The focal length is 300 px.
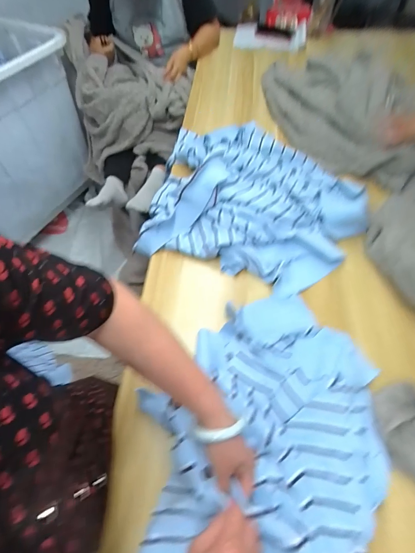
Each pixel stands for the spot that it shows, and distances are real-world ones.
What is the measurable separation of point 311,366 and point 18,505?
45.6 centimetres

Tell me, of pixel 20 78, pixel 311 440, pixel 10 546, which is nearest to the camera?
pixel 10 546

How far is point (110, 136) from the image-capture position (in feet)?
3.897

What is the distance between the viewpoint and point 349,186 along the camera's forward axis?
2.551ft

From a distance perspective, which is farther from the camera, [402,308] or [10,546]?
[402,308]

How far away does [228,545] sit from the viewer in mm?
290

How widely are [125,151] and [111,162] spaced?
9.2 cm

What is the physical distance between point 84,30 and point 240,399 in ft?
5.467

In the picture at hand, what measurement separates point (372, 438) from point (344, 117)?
77.6 cm

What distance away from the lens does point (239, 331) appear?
57.5 centimetres

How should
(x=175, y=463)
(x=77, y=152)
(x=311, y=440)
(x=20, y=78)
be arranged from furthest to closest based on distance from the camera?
(x=77, y=152) → (x=20, y=78) → (x=311, y=440) → (x=175, y=463)

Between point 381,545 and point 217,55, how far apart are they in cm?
150.5

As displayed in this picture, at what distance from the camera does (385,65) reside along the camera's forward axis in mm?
796

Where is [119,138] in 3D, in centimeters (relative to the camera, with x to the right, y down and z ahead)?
(-34.7, -54.8, 117.2)

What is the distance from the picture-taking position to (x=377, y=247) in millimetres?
650

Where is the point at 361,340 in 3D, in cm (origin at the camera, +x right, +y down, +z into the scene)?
(34.3, 14.2, 66.2)

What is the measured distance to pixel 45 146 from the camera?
1.431 metres

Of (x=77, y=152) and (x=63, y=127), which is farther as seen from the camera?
(x=77, y=152)

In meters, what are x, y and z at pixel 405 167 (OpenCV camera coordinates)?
(0.507, -0.279, 0.761)

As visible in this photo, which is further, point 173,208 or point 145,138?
point 145,138

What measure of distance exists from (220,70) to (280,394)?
121.7 cm

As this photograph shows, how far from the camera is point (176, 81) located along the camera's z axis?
42.09 inches

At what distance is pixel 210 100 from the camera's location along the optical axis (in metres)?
1.083
